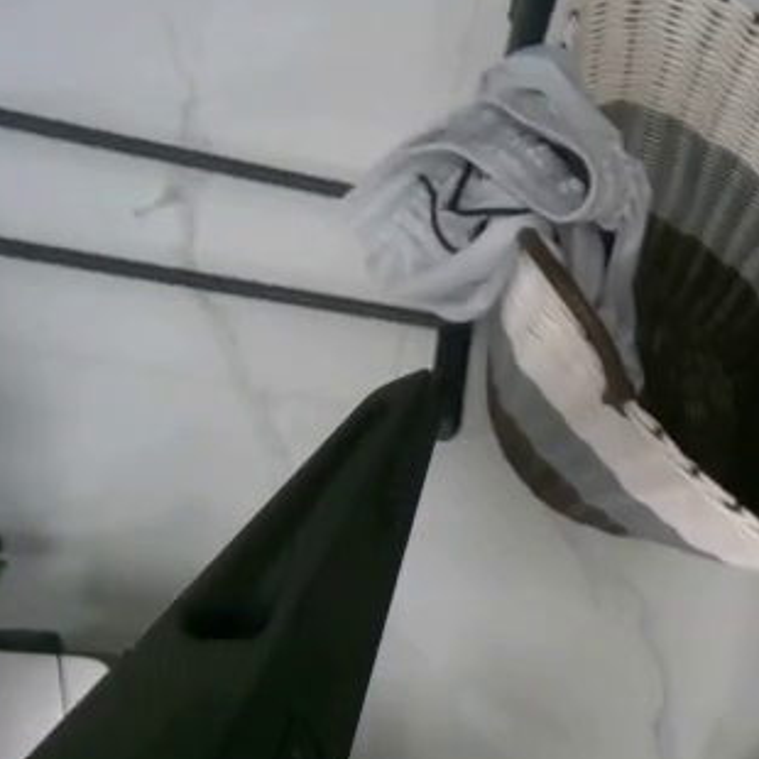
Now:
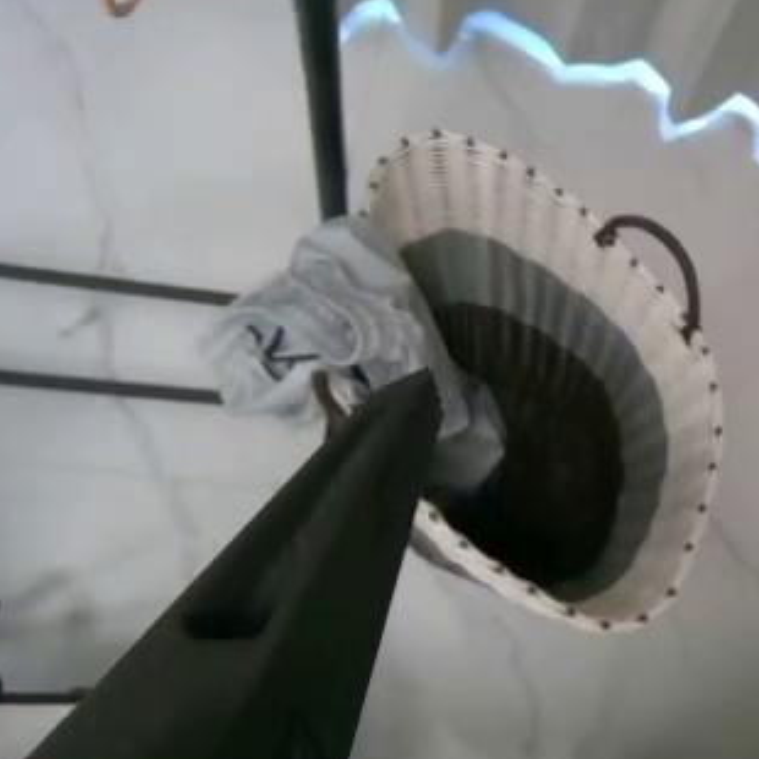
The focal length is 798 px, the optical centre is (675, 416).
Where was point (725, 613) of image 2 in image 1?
out of view
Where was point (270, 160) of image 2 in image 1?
[376, 34]
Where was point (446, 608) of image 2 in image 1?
[568, 566]
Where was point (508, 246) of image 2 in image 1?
[691, 125]
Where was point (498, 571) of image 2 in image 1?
[731, 507]
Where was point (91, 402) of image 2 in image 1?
[168, 296]
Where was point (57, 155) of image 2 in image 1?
[134, 6]
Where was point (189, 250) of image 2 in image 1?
[283, 129]
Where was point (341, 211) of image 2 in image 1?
[540, 38]
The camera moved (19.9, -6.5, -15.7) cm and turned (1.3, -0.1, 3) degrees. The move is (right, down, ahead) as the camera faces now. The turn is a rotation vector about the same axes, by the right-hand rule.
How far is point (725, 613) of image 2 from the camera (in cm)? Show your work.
Same point in image 1: out of view, so can't triangulate
Depth by eye ≈ 122.1 cm
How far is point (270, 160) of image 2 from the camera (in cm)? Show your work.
Same point in image 1: (376, 34)
Lens distortion: small
Corrected for the turn = (376, 34) rotated by (-1.3, 0.1, -3) degrees = (362, 72)
Disparity in x = 362 − 270 = 92 px
Pixels from centre = 362 − 675 = -313 px
Depth = (focal length × move right − pixels from centre × move ahead) / disparity = (798 × 19.9 − (-313) × (-15.7)) / 92 = (15880.2 − 4914.1) / 92 = 10966.1 / 92 = 119.2 cm
